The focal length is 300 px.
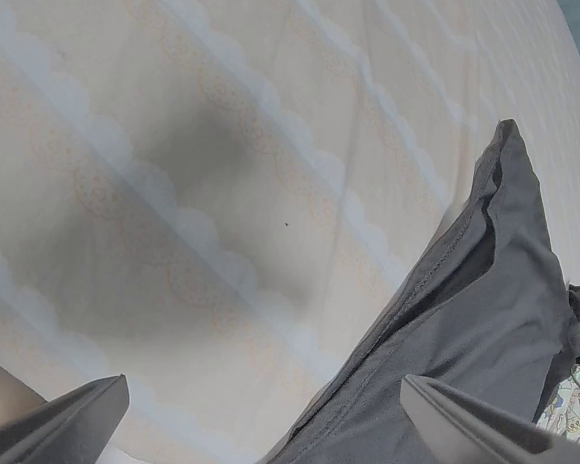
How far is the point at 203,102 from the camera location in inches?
5.18

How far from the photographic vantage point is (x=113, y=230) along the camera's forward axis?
0.11m

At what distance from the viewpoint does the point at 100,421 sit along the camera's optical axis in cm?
6.8

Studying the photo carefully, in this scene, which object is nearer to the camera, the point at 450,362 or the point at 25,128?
the point at 25,128

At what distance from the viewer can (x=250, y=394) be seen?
5.72 inches

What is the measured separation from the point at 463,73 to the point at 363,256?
0.20m

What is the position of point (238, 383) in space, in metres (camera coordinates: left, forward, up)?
(0.026, 0.142, -0.079)

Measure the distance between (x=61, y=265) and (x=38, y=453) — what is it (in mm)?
82

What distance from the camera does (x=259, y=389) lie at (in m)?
0.15

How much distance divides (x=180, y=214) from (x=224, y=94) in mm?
63

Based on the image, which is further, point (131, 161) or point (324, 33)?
point (324, 33)

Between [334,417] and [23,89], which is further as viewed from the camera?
[334,417]

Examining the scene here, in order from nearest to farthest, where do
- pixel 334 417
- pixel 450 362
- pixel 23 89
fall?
pixel 23 89 → pixel 334 417 → pixel 450 362

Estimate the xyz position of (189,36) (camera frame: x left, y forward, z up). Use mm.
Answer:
(48, 127, 98)

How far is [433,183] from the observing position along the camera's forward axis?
212 mm

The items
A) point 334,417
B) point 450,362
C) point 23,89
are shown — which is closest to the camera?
point 23,89

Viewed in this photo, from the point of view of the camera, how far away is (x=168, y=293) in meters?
0.12

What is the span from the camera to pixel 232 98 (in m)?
0.14

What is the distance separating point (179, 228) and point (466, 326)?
237 mm

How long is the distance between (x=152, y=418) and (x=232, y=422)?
0.04 m

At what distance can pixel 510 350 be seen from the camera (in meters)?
0.29

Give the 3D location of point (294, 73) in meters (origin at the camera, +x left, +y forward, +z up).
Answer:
(-0.003, 0.156, 0.089)

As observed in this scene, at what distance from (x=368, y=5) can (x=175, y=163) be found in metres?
0.18
